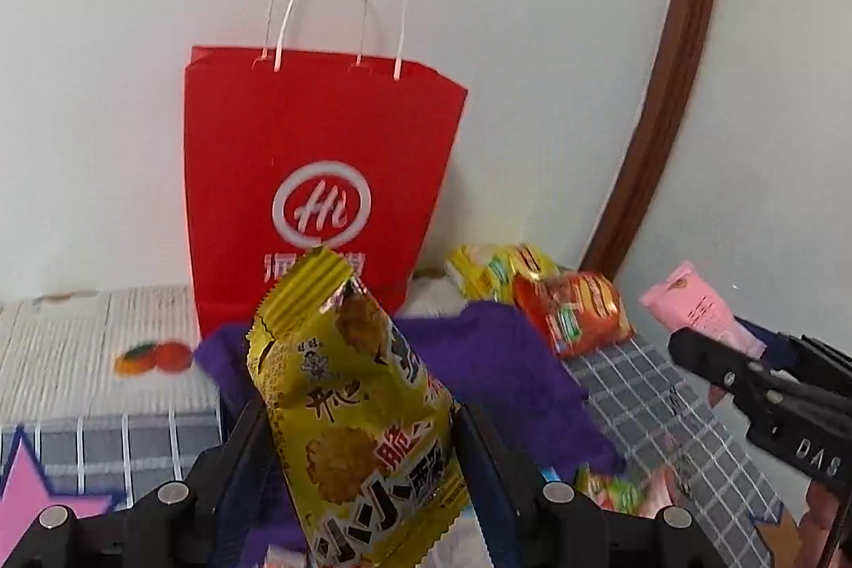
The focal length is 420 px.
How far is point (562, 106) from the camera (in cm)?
51.0
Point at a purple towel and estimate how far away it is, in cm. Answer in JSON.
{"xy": [488, 354], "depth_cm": 45.0}
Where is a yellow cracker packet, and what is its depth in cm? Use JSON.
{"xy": [358, 413], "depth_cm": 9.5}
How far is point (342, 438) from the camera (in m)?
0.094
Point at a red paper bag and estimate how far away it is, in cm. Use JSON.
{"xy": [304, 149], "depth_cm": 30.8}
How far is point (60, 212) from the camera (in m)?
0.363
